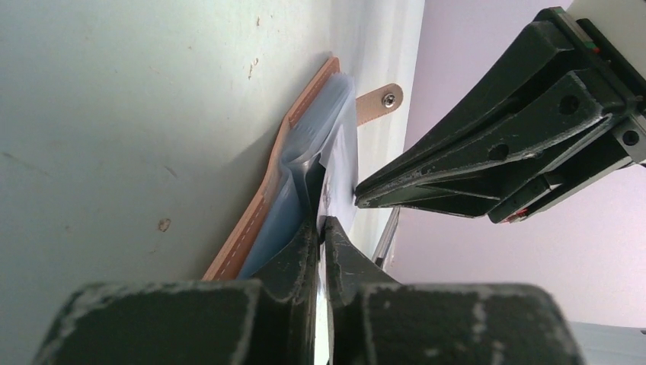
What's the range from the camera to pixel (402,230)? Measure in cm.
Around 73.6 centimetres
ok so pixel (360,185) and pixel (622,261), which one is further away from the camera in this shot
Pixel (622,261)
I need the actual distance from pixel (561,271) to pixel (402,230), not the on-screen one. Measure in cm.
Around 31.7 centimetres
